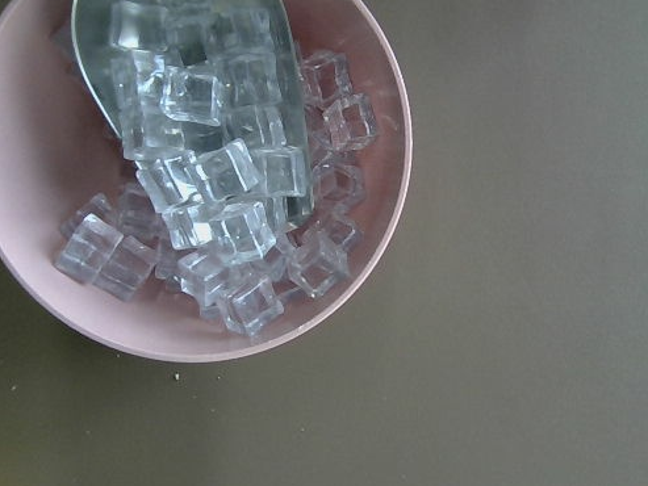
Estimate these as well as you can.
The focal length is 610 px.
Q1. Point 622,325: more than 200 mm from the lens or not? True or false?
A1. True.

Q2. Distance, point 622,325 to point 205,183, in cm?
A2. 27.2 cm.

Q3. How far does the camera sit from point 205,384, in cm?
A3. 37.8 cm.

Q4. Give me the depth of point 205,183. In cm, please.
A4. 28.6 cm.

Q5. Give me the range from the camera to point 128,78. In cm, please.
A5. 28.5 cm.

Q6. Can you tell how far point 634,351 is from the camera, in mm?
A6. 376 mm.

